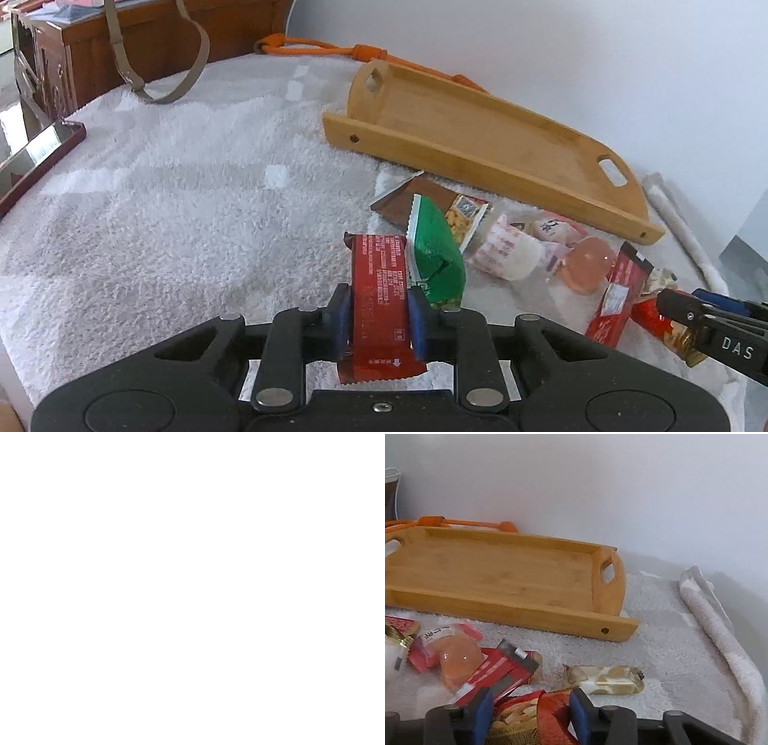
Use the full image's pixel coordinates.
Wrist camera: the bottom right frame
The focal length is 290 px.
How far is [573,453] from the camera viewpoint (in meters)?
0.520

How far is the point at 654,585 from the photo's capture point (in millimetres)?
452

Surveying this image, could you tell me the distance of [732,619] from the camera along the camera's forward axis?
459mm

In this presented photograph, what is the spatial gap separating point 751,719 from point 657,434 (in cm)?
44.3

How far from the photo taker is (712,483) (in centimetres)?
44.5

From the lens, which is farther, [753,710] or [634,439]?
[634,439]

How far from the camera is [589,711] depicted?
0.098 m

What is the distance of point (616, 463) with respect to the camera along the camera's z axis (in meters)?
0.499

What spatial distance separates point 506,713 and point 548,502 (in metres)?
0.519

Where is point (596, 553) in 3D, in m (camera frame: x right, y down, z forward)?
(0.034, -0.059, 0.487)

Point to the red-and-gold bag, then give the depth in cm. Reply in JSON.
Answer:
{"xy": [535, 735], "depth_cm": 10.5}

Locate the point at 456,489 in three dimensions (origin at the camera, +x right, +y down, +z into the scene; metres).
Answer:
(-0.281, -0.252, 0.652)

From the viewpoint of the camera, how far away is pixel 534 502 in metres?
0.591

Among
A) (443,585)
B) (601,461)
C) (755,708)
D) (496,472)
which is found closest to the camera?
(755,708)

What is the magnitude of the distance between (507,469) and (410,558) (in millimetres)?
301

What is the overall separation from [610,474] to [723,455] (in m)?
0.210

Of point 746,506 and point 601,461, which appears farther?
point 601,461

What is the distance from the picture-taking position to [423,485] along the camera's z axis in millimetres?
689
